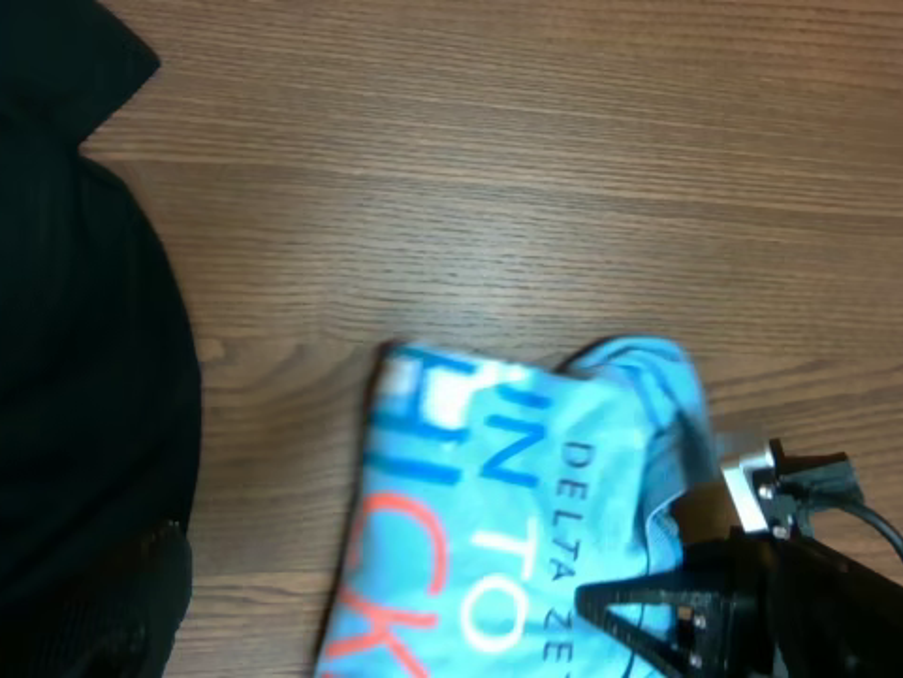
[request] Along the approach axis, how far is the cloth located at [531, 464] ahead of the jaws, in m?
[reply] 0.202 m.
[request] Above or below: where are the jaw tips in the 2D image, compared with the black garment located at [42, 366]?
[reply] Below.
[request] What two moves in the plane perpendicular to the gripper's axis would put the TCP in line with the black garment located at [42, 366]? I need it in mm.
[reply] Left 206 mm, then down 62 mm.
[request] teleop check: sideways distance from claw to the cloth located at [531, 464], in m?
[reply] Right 0.025 m.
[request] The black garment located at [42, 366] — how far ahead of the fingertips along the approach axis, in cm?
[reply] 17.6 cm.
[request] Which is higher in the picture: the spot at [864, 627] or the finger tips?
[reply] The finger tips.
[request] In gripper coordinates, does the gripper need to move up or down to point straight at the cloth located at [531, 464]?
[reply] Down.
